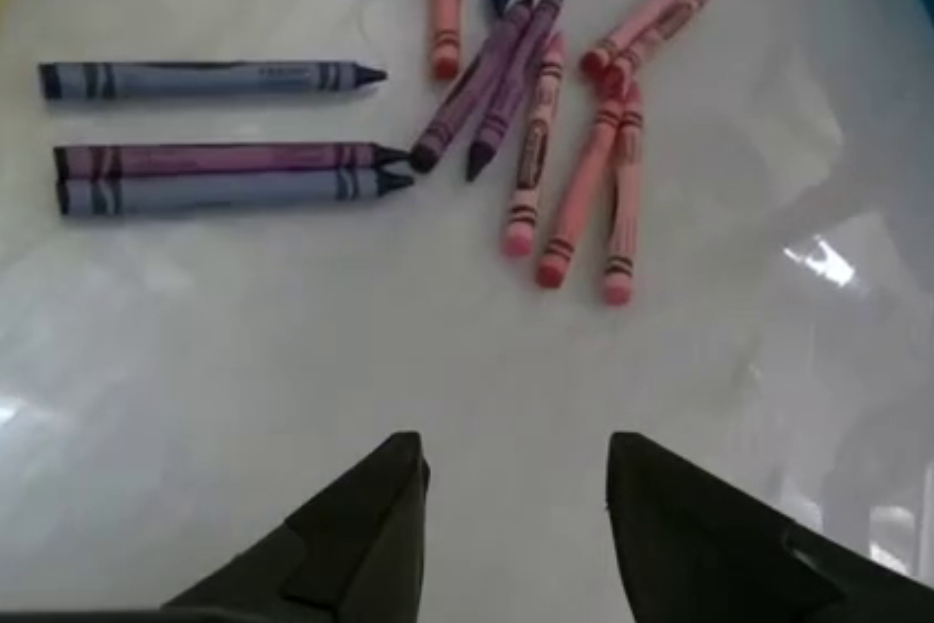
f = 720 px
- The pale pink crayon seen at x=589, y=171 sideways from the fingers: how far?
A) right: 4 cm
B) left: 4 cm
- A)
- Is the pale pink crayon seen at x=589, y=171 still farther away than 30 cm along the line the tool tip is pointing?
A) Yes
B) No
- B)
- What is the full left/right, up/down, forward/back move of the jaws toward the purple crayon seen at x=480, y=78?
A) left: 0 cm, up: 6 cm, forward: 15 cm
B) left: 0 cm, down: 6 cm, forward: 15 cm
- A)
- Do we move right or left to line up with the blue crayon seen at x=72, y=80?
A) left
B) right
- A)
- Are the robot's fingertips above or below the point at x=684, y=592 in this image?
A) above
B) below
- A)
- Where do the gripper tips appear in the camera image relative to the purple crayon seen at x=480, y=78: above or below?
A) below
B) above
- A)
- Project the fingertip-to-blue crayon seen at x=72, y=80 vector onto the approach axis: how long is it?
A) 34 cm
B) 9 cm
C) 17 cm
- B)
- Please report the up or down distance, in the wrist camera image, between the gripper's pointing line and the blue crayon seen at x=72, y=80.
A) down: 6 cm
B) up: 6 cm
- B)
